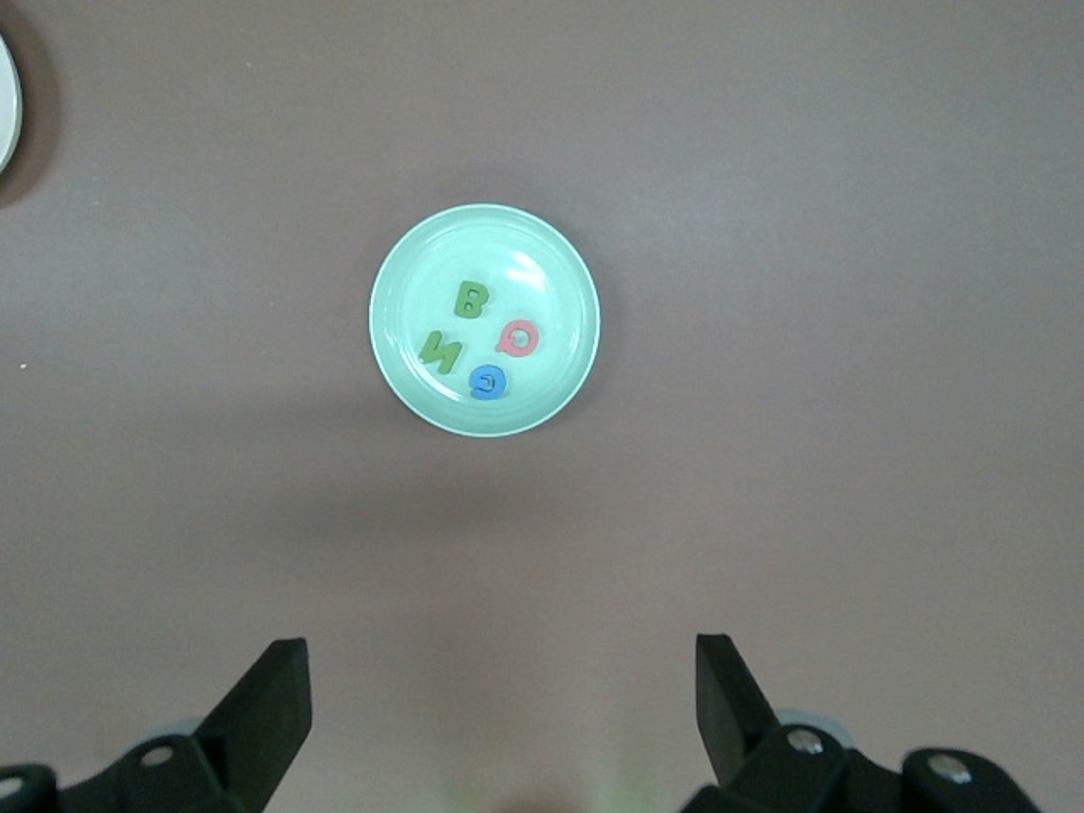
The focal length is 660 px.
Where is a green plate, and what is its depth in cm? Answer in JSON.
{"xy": [483, 309], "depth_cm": 58.1}
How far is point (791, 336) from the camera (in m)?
0.579
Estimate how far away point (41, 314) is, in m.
0.597
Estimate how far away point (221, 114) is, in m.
0.562
